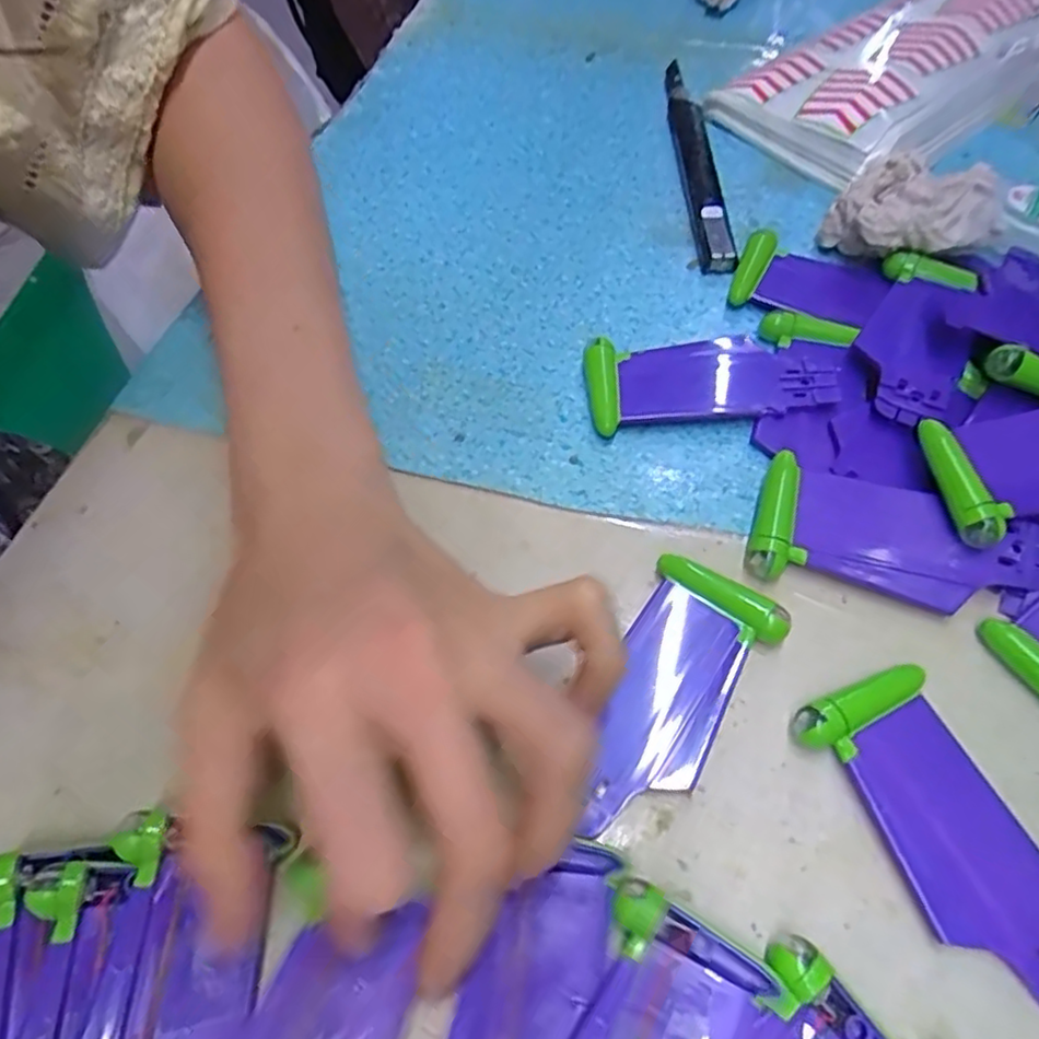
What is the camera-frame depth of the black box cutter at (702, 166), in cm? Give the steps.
Edge pixels: (674, 59), (721, 273)
Real size parallel to the image plane ≈ 10.4 cm
Size in the image = sqrt((721 - 674)^2 + (273 - 59)^2) = 219 px
Focal length ≈ 710 px
Depth = focal length * real size / size in the image = 710 * 10.4 / 219 = 33.7 cm
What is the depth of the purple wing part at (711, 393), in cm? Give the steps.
Edge pixels: (588, 405), (837, 370)
Real size parallel to the image plane ≈ 9.6 cm
Size in the image = sqrt((837 - 588)^2 + (405 - 370)^2) = 251 px
Depth = focal length * real size / size in the image = 710 * 9.6 / 251 = 27.2 cm
